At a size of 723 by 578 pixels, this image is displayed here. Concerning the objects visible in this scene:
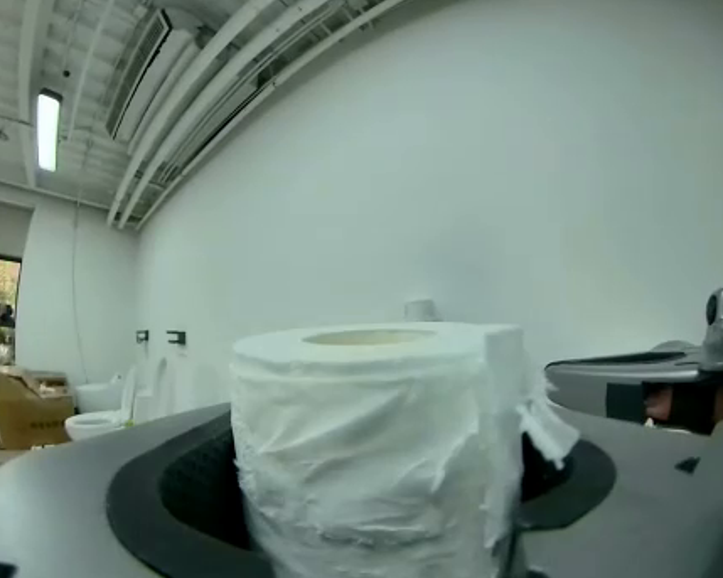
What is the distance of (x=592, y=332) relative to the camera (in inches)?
19.62

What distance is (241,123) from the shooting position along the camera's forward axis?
160.5 cm

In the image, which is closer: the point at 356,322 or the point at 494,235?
the point at 494,235

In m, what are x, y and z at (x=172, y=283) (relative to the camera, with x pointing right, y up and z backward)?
(-1.624, 0.033, -1.923)

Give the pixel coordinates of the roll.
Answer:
[380,482]

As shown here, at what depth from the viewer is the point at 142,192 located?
2.365m

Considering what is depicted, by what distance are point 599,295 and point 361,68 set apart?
4.535ft

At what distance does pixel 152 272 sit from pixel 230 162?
1.669 meters

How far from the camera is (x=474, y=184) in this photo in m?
0.702

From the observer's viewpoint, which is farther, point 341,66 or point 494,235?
point 341,66

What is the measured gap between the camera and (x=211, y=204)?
1.643m

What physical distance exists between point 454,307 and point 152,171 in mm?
2882

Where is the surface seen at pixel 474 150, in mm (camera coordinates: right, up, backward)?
(361, 444, -709)

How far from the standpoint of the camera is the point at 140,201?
8.375 ft

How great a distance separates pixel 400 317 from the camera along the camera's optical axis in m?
0.791

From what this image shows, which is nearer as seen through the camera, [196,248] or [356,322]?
[356,322]

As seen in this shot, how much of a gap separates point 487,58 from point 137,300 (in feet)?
12.959

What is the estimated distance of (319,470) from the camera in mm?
63
